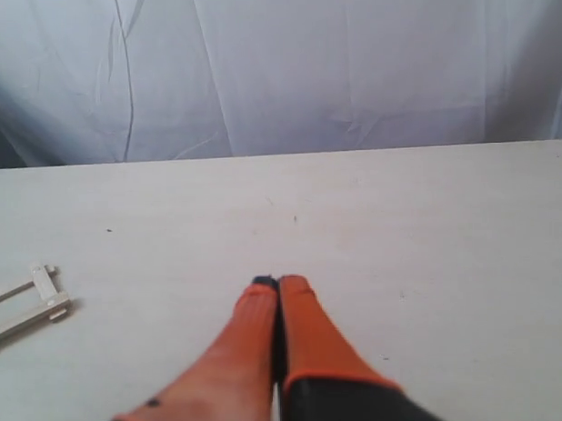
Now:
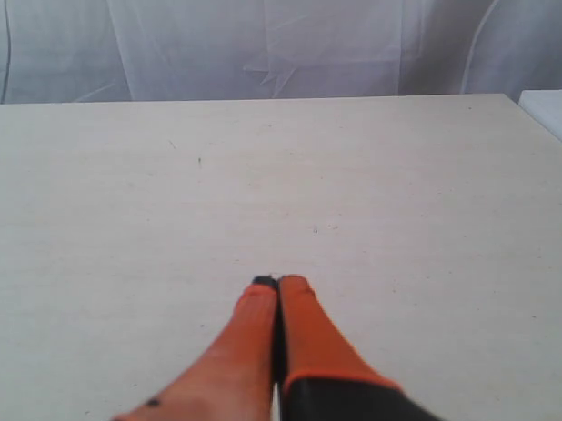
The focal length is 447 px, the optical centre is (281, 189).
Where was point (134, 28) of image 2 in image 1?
[233, 90]
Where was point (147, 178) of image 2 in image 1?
[250, 236]
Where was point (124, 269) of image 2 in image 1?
hidden
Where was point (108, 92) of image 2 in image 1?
[211, 143]
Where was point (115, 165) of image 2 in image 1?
[223, 223]
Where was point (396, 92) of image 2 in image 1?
[481, 137]
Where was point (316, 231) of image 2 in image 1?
[401, 296]
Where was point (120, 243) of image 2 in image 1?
[232, 301]
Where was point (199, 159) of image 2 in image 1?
[293, 216]
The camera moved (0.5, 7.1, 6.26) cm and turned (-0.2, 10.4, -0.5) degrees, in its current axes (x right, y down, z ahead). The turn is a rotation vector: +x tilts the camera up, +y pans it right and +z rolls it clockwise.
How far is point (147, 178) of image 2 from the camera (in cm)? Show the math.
In image 1: (250, 236)
Lens distortion: small
Without the rotation = (250, 236) rotated by (0.2, -10.4, 0.5) degrees = (166, 235)
Shift in y = 235 − 178 = 57 px
Pixels from centre = 235 − 189 = 46 px
Depth = (focal length × move down − pixels from centre × move ahead) / shift = (447 × 7.1 − 46 × 6.26) / 57 = (3173.7 − 287.96) / 57 = 2885.74 / 57 = 50.6 cm
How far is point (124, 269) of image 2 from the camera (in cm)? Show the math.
In image 1: hidden, so can't triangulate
Depth by eye ≈ 39.0 cm
